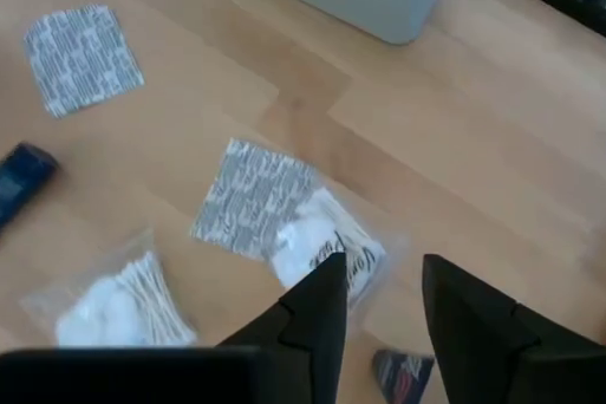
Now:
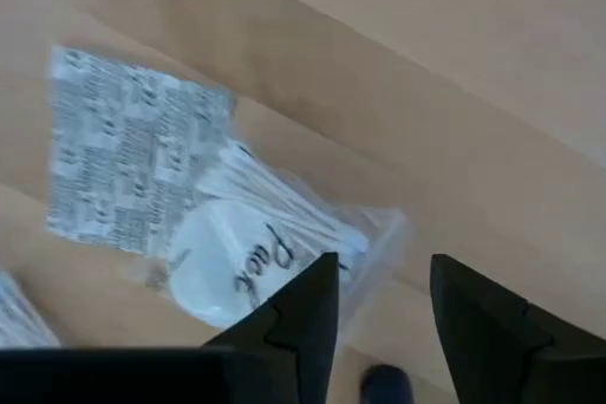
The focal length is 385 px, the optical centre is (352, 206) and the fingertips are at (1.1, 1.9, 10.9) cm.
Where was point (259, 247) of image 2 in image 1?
[327, 243]
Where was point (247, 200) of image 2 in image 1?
[325, 217]
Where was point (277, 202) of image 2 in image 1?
[340, 220]
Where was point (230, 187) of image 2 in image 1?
[316, 210]
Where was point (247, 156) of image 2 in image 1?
[329, 194]
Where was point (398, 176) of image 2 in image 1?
[402, 220]
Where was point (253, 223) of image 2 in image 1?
[326, 230]
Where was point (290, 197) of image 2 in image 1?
[347, 219]
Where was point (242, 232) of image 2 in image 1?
[319, 234]
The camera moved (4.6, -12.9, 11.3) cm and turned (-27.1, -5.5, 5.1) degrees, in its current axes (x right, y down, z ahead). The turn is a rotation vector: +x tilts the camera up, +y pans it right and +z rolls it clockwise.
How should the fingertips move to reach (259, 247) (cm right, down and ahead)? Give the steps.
In image 1: (327, 243)
Lens distortion: small
With the camera's turn undone = (327, 243) rotated by (27.1, 5.5, -5.1) degrees = (359, 54)
Shift in y = 54 - 247 = -193 px
Pixels from centre = 54 - 206 = -152 px
Depth = (focal length · move down - pixels from centre · move ahead) / shift = (385 · (-12.9) - (-152) · 11.3) / (-193) = (-4966.5 - (-1717.6)) / (-193) = -3248.9 / (-193) = 16.8 cm
Right of the camera = (x - centre x) · depth / focal length = (259 - 352) · 16.8 / 385 = -4.1 cm
Down from the camera = (y - centre y) · depth / focal length = (247 - 206) · 16.8 / 385 = 1.8 cm
Offset = (right, down, depth) - fingertips = (-4.1, 1.8, 16.8) - (1.1, 1.9, 10.9) = (-5.2, -0.1, 5.9) cm
Between the fingers? no
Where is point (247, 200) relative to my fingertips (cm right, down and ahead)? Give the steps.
In image 1: (325, 217)
Lens distortion: small
With the camera's turn undone = (325, 217) rotated by (27.1, 5.5, -5.1) degrees = (354, 24)
Shift in y = 24 - 200 = -176 px
Pixels from centre = 24 - 206 = -182 px
Depth = (focal length · move down - pixels from centre · move ahead) / shift = (385 · (-12.9) - (-182) · 11.3) / (-176) = (-4966.5 - (-2056.6)) / (-176) = -2909.9 / (-176) = 16.5 cm
Right of the camera = (x - centre x) · depth / focal length = (247 - 352) · 16.5 / 385 = -4.5 cm
Down from the camera = (y - centre y) · depth / focal length = (200 - 206) · 16.5 / 385 = -0.3 cm
Offset = (right, down, depth) - fingertips = (-4.5, -0.3, 16.5) - (1.1, 1.9, 10.9) = (-5.6, -2.2, 5.6) cm
Between the fingers? no
